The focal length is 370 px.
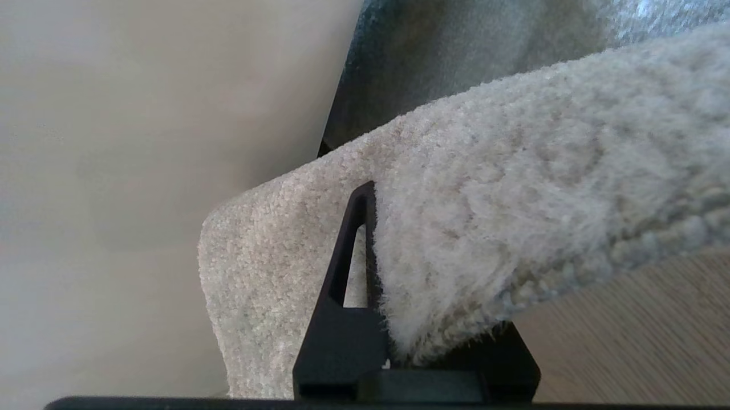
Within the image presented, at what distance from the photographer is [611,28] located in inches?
13.44

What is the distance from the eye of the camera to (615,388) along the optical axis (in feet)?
0.808

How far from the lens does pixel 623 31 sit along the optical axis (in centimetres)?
33.4

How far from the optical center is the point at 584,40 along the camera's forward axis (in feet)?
1.191

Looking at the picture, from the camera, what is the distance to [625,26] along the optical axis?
0.332 meters

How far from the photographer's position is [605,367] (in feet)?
0.819
